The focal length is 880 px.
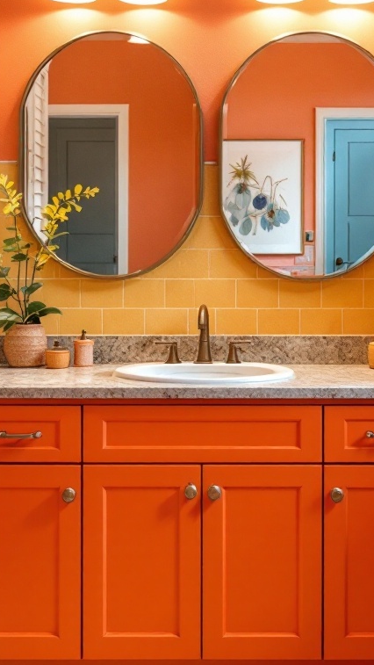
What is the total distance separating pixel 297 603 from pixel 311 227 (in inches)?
51.0

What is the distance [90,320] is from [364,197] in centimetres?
109

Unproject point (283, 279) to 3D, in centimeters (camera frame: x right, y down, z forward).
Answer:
(35, -19, 320)

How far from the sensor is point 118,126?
315 cm

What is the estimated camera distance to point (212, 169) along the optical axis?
10.4 feet

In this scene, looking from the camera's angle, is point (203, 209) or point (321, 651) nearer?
point (321, 651)

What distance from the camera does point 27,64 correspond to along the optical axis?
10.4 ft

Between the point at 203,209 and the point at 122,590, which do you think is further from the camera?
the point at 203,209

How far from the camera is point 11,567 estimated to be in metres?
2.66

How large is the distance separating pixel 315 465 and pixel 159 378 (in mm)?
540

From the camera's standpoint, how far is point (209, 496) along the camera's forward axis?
2.64 meters

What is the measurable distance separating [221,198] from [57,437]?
3.55 feet

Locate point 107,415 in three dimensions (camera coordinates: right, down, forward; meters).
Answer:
(-0.24, 0.25, 2.65)

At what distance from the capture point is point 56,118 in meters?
3.15

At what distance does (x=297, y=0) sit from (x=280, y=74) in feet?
0.87

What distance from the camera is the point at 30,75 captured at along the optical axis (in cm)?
318

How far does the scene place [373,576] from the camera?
8.71 feet

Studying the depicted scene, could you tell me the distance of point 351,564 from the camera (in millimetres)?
2655

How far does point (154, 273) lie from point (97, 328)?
0.29 m

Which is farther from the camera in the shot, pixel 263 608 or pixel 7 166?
pixel 7 166

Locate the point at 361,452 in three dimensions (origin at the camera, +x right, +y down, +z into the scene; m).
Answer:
(0.53, 0.36, 2.66)
